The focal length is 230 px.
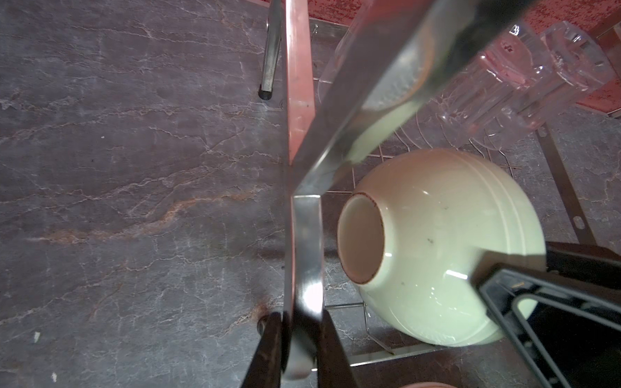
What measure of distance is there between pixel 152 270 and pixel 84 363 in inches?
2.71

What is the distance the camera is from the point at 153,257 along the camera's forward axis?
193 millimetres

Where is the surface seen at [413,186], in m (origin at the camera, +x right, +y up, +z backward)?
(0.052, 0.004, -0.124)

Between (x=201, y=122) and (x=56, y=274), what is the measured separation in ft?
0.54

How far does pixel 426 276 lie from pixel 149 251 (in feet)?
0.68

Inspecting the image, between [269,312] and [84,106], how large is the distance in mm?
248

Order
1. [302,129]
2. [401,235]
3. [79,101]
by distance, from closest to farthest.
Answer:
1. [302,129]
2. [401,235]
3. [79,101]

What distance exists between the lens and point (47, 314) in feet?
0.53

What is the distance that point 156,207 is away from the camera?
0.666 feet

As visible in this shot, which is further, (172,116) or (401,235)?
(172,116)

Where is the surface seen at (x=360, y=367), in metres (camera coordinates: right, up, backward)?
(0.045, -0.150, -0.221)

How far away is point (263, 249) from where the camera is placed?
223 mm

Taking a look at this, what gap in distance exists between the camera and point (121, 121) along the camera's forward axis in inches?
8.41

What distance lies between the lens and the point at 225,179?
0.754 feet

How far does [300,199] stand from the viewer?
85mm

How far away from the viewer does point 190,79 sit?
24.8 cm

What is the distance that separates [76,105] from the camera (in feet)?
0.67

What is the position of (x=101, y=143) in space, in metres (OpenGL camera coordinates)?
(-0.191, 0.043, -0.203)

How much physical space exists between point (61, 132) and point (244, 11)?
0.24 metres

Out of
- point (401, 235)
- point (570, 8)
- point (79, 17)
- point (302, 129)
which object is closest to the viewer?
point (302, 129)

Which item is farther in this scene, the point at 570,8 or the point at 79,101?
the point at 570,8

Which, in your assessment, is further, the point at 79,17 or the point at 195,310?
the point at 79,17

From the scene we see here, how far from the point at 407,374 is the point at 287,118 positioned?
10.06 inches
